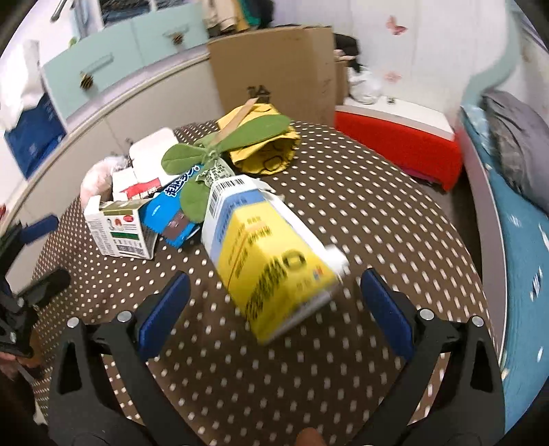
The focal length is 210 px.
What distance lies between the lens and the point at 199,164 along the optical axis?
190mm

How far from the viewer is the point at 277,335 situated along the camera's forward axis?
0.109 m

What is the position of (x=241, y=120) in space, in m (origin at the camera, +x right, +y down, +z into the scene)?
(-0.035, -0.092, 0.199)

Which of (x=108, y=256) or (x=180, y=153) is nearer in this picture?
(x=108, y=256)

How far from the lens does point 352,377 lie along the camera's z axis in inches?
3.42

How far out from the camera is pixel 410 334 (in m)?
0.057

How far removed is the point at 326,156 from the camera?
212mm

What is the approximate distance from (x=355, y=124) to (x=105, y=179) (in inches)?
44.17

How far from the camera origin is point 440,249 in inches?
4.98

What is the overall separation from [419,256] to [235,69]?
0.876 meters

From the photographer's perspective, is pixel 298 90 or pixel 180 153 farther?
pixel 298 90

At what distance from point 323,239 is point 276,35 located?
2.352 ft

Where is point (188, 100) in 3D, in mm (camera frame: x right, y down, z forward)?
(-358, -455, 728)

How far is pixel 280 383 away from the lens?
0.091 m

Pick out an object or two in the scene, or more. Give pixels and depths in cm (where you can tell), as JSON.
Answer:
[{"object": "yellow bag", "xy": [264, 151]}, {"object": "blue wrapper", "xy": [172, 216], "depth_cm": 14.7}, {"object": "red bench", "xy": [398, 144], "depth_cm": 96.9}]

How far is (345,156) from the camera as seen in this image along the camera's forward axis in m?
0.206

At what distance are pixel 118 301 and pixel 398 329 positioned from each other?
7.75 inches

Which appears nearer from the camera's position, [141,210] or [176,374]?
[176,374]
